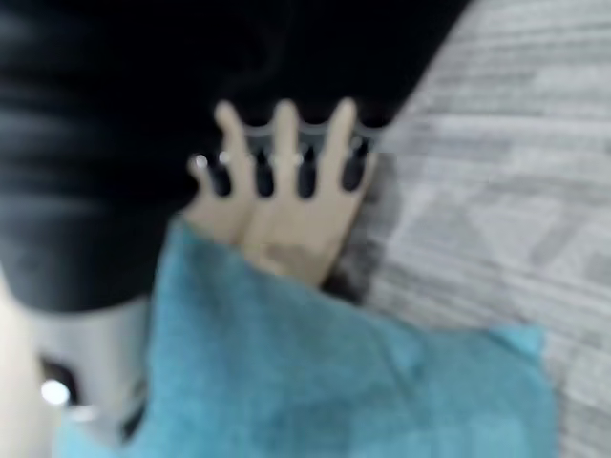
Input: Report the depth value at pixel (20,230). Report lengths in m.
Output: approx. 0.075 m
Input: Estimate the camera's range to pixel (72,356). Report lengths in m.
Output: approx. 0.098 m
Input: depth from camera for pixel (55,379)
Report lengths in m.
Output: approx. 0.102 m
